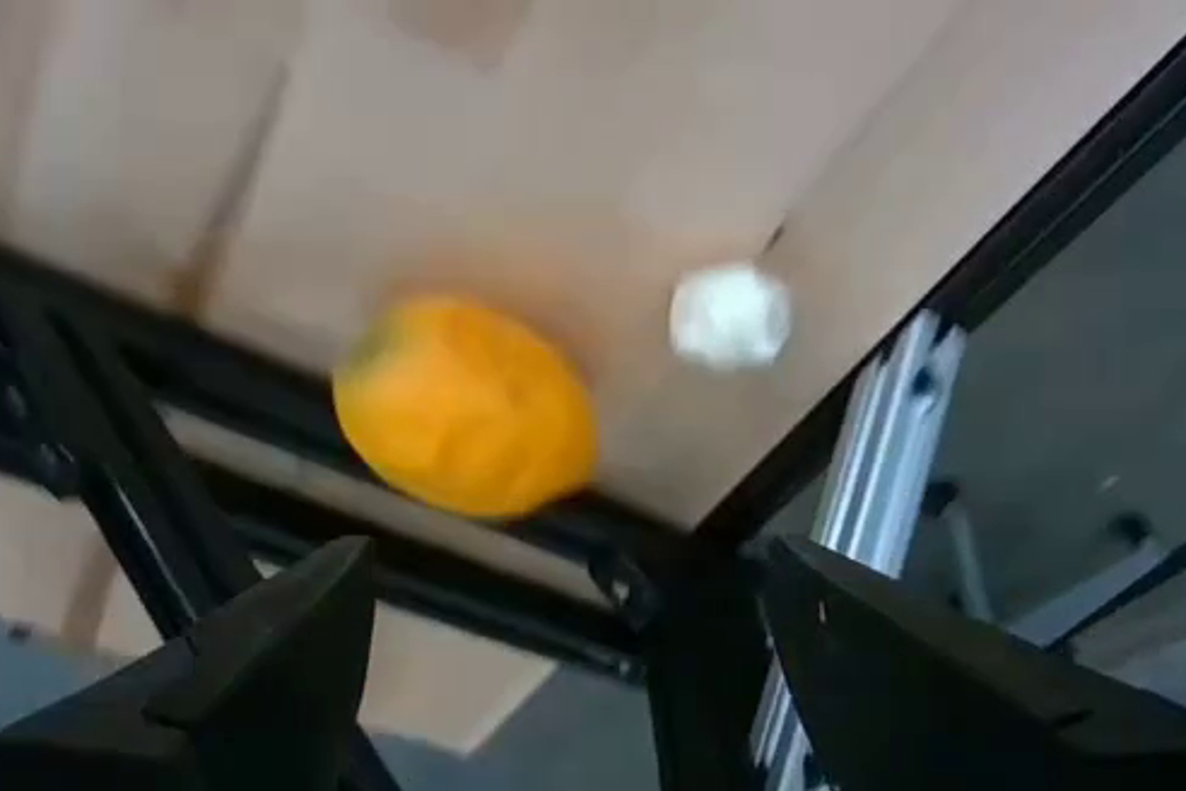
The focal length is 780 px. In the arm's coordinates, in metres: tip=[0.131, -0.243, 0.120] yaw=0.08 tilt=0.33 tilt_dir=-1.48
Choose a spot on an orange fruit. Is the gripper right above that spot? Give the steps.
Orange fruit: pixel (464, 403)
Spot straight below the gripper: (545, 207)
Error right in the image: about -0.021 m
Error up in the image: about -0.033 m
Image right, in the arm's axes = (cos(yaw), sin(yaw)) = (cos(0.08), sin(0.08)) = (0.997, 0.080)
Image up, in the arm's axes = (-sin(yaw), cos(yaw)) = (-0.080, 0.997)
Move = error right * image right + error up * image up = -0.021 * (0.997, 0.080) + (-0.033) * (-0.080, 0.997) = (-0.018, -0.035) m
Goal = tip + move = (0.131, -0.243) + (-0.018, -0.035) = (0.113, -0.278) m
Length of the move = sqrt((-0.018)^2 + (-0.035)^2) = 0.039 m
Lined up (within 0.02 m)? 0.039 >= 0.02, so no
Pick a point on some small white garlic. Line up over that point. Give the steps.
Small white garlic: pixel (731, 314)
Spot straight below the gripper: (545, 207)
Error right in the image: about 0.051 m
Error up in the image: about -0.023 m
Image right, in the arm's axes = (cos(yaw), sin(yaw)) = (cos(0.08), sin(0.08)) = (0.997, 0.080)
Image up, in the arm's axes = (-sin(yaw), cos(yaw)) = (-0.080, 0.997)
Move = error right * image right + error up * image up = 0.051 * (0.997, 0.080) + (-0.023) * (-0.080, 0.997) = (0.053, -0.019) m
Goal = tip + move = (0.131, -0.243) + (0.053, -0.019) = (0.184, -0.262) m
Length of the move = sqrt(0.053^2 + (-0.019)^2) = 0.056 m
Lined up before moving (within 0.02 m)? 0.056 >= 0.02, so no
